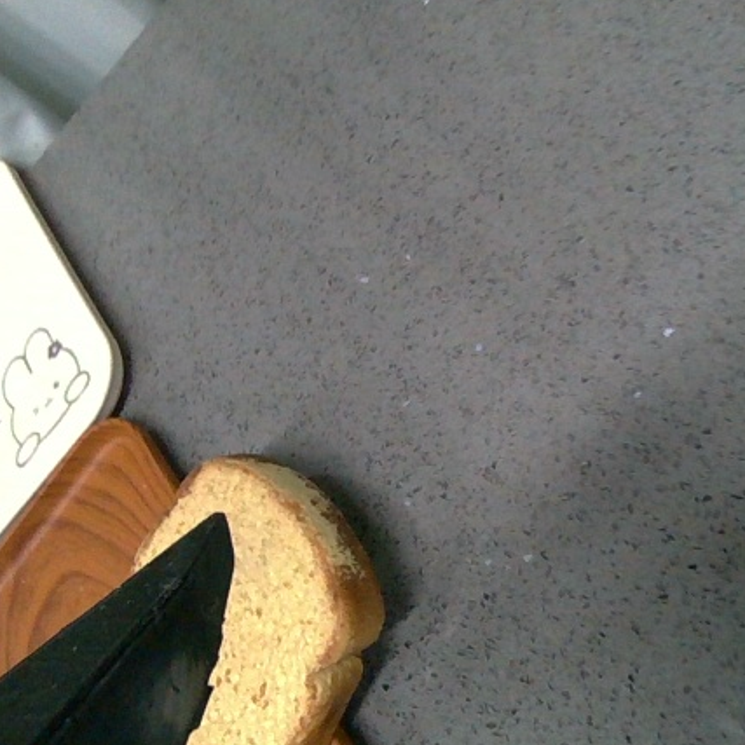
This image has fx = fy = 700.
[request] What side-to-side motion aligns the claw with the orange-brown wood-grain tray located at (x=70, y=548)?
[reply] left 0.196 m
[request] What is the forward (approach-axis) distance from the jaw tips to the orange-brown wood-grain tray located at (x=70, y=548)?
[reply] 0.177 m
